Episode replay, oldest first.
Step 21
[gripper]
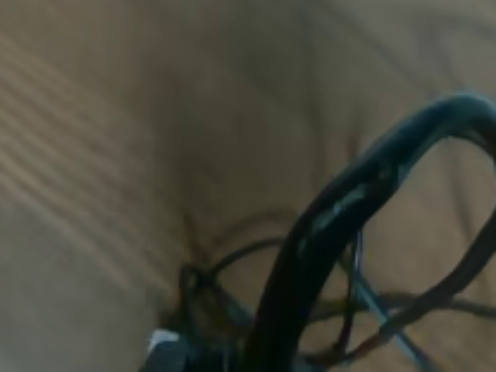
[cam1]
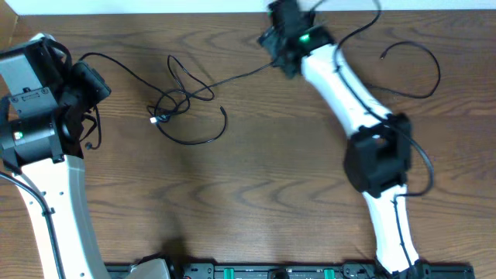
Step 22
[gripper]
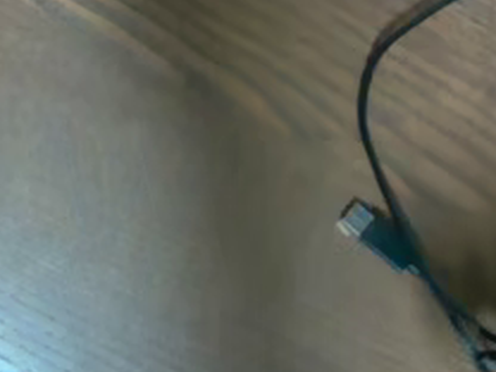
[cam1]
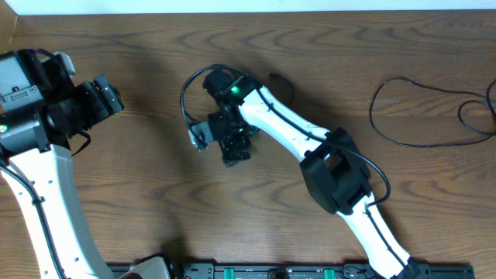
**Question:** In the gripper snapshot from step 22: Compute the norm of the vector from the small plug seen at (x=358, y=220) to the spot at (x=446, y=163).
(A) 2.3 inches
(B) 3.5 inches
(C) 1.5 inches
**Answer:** (A)

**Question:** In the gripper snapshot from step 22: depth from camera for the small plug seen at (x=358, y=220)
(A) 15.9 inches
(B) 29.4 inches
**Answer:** (A)

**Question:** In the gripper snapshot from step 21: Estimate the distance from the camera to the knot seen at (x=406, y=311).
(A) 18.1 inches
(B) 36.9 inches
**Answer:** (A)

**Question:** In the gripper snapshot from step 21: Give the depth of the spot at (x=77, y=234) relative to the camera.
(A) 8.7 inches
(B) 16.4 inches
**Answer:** (B)

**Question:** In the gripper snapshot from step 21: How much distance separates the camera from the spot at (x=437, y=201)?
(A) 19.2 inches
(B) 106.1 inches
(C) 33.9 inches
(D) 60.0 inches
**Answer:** (A)

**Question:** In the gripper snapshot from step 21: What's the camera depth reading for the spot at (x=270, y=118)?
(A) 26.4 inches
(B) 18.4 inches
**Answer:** (B)

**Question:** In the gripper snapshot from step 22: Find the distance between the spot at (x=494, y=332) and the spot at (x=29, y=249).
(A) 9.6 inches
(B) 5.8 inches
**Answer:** (A)

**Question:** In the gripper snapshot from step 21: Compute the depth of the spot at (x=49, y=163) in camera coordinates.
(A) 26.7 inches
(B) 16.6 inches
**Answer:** (B)

